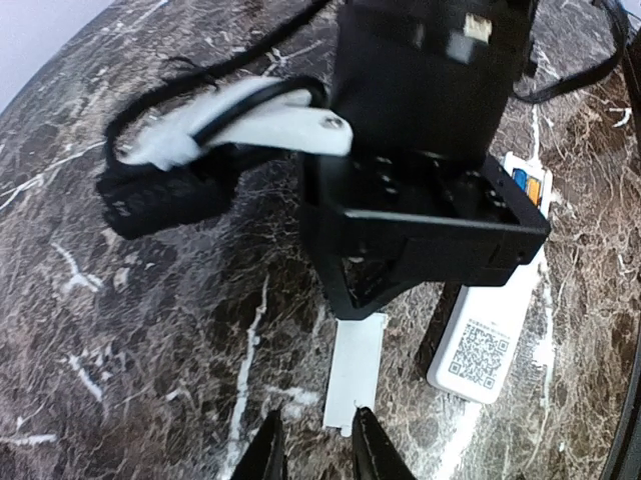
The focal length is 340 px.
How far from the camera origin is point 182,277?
19.5cm

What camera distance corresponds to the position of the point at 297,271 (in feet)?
0.63

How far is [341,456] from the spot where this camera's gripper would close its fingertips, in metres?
0.08

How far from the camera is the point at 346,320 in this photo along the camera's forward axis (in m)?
0.18

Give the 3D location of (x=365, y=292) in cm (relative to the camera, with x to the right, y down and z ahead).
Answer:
(2.5, 2.4, 15.8)

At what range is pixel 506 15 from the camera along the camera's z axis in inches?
2.54

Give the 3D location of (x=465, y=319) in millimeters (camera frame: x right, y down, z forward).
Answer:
(74, 38, 152)

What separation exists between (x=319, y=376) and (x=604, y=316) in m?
0.18

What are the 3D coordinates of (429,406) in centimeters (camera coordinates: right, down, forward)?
(6.0, 8.5, 15.6)

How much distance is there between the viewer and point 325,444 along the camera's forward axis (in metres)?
0.15

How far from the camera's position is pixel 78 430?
160 millimetres

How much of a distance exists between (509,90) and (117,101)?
318 millimetres

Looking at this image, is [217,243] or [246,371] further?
[217,243]

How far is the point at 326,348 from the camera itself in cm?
17.3

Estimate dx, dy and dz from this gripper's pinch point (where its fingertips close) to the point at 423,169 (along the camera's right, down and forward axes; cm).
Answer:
(2.7, -7.3, -0.6)

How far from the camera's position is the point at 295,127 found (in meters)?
0.08

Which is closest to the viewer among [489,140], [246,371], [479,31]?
[479,31]

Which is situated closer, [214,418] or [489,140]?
[489,140]

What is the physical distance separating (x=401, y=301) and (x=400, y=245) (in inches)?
4.51

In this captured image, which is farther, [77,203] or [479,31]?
[77,203]

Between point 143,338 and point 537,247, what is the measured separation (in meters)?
0.20

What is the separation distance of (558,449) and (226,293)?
215 mm

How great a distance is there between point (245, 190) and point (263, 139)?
13.4 centimetres

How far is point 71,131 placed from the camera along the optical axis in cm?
26.4

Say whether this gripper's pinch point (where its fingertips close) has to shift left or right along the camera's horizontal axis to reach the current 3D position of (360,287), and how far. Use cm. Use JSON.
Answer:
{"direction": "right", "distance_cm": 2.1}

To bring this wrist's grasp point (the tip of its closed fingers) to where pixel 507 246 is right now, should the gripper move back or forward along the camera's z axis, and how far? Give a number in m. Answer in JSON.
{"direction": "back", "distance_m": 0.017}

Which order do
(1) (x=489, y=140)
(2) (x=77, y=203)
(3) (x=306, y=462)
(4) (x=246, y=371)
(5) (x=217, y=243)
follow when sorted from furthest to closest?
(2) (x=77, y=203), (5) (x=217, y=243), (4) (x=246, y=371), (3) (x=306, y=462), (1) (x=489, y=140)
